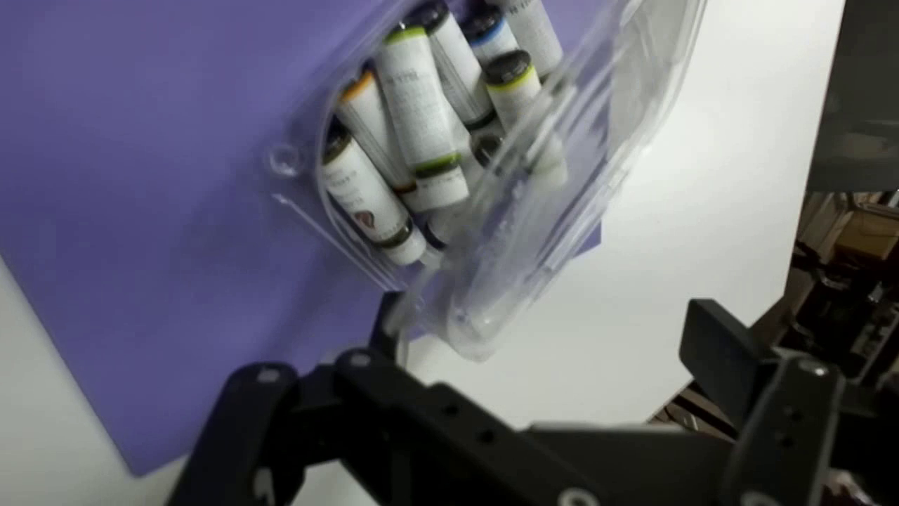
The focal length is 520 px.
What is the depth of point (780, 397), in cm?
9.8
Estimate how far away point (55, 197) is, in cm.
18.8
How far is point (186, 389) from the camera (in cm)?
24.6
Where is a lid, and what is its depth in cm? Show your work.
Position in the image: (507, 67)
Edge pixels: (484, 79), (529, 56)
Size in pixels = √((529 − 484)² + (79 − 56)²) = 51 px
Physical size ≈ 2.3 cm
Depth = focal length × physical size / size in pixels = 520 × 2.3 / 51 = 23.5 cm
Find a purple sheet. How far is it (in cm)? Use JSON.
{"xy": [182, 283], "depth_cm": 22.6}
